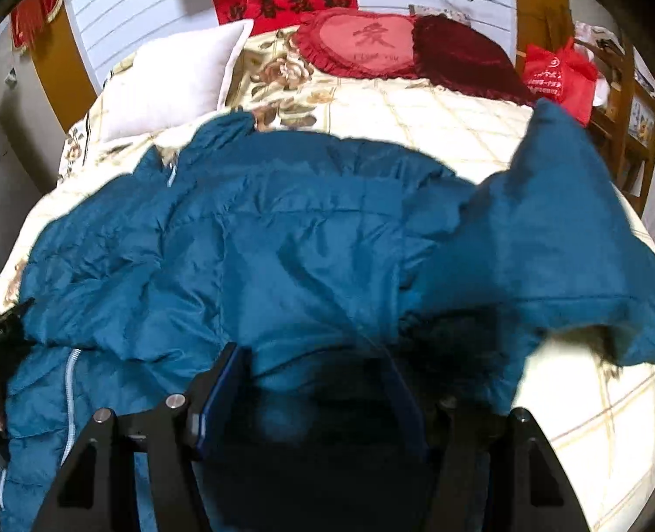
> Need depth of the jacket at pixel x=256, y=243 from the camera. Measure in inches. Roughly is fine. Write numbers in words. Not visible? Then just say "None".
Six inches
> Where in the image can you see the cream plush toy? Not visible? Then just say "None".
None
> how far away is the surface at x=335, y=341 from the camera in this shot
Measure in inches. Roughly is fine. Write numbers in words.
Five inches
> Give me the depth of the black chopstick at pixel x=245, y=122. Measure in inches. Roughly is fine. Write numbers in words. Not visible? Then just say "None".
None
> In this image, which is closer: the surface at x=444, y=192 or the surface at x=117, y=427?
The surface at x=117, y=427
